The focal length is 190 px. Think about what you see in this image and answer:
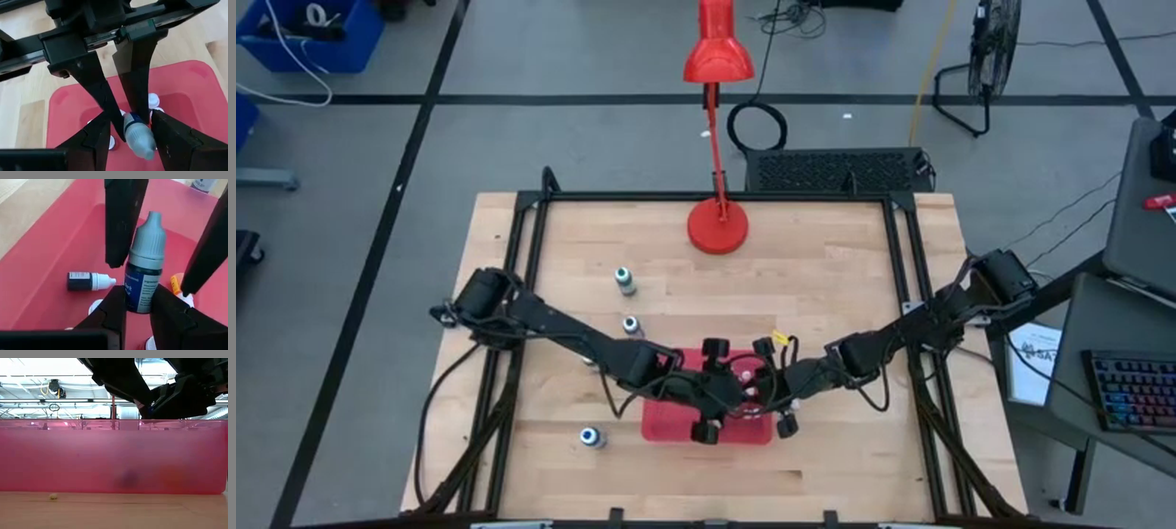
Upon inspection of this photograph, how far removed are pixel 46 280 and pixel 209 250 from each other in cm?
16.3

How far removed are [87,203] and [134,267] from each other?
0.606 ft

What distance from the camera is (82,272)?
191mm

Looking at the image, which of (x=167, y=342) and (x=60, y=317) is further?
(x=60, y=317)

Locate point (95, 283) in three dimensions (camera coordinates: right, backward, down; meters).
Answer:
(-0.018, -0.190, 0.019)

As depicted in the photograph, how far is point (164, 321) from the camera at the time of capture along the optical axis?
76mm

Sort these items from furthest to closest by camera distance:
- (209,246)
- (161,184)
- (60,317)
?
(161,184)
(60,317)
(209,246)

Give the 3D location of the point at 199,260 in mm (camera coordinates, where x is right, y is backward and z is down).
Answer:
(31, -70, -2)

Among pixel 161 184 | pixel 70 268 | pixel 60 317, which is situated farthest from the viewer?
pixel 161 184

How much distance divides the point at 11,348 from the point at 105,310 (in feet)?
0.127

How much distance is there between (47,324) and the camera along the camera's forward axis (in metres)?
0.171

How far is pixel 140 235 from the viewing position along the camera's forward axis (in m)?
0.081

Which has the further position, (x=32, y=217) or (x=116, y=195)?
(x=32, y=217)

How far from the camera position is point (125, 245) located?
0.084 m

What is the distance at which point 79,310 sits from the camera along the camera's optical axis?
18.4 cm

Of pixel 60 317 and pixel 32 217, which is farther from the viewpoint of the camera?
pixel 32 217

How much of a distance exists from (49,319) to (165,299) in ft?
0.413

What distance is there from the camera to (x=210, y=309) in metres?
0.214

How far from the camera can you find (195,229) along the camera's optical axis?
0.264 metres

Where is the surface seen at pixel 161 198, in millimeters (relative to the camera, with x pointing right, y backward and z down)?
(62, -245, -85)

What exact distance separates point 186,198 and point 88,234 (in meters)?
0.131

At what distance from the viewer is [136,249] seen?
8.2 centimetres
